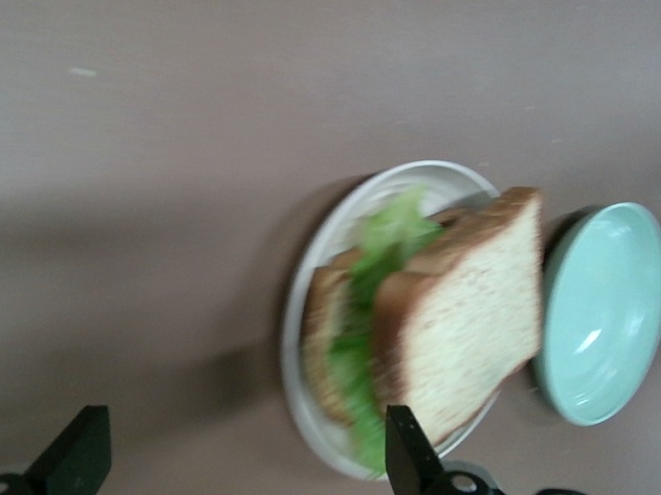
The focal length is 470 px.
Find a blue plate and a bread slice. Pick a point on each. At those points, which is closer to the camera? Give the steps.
Blue plate: pixel (603, 269), depth ~ 42.9 cm
Bread slice: pixel (456, 329), depth ~ 24.6 cm
Compare the depths: 24.6 < 42.9
Closer to the camera: bread slice
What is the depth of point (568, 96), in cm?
38.5
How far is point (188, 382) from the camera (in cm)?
24.4
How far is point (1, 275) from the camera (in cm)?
19.7
